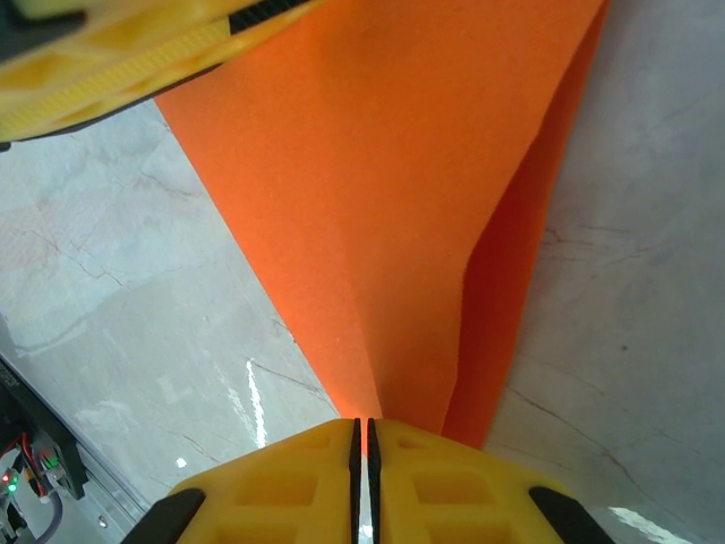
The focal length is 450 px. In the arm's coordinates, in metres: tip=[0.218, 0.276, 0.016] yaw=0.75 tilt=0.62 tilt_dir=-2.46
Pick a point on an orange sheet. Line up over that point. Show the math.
Orange sheet: pixel (376, 152)
Going straight down, the gripper lands at: (383, 420)
Gap right in the image ~ -0.001 m
Gap up in the image ~ 0.058 m
Image right, in the arm's axes = (cos(yaw), sin(yaw)) = (cos(0.75), sin(0.75)) = (0.732, 0.682)
Image up, in the arm's axes = (-sin(yaw), cos(yaw)) = (-0.682, 0.732)
Move = gap right * image right + gap up * image up = -0.001 * (0.732, 0.682) + 0.058 * (-0.682, 0.732) = (-0.040, 0.042) m
Goal = tip + move = (0.218, 0.276) + (-0.040, 0.042) = (0.178, 0.318) m
Distance to move = sqrt((-0.040)**2 + 0.042**2) = 0.058 m
Already lined up (within 0.02 m)? 0.058 >= 0.02, so no
